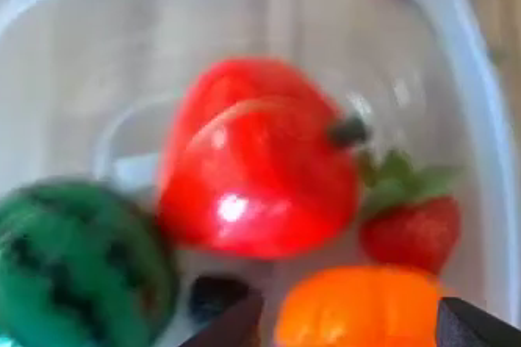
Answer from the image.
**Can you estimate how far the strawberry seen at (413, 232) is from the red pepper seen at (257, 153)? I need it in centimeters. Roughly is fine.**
Around 6 cm.

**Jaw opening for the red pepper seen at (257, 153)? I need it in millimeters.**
Around 56 mm.

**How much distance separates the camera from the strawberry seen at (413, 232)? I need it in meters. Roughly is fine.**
Around 0.16 m.

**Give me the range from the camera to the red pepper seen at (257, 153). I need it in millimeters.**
Around 132 mm.

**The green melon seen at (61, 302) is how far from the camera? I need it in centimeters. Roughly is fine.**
Around 12 cm.

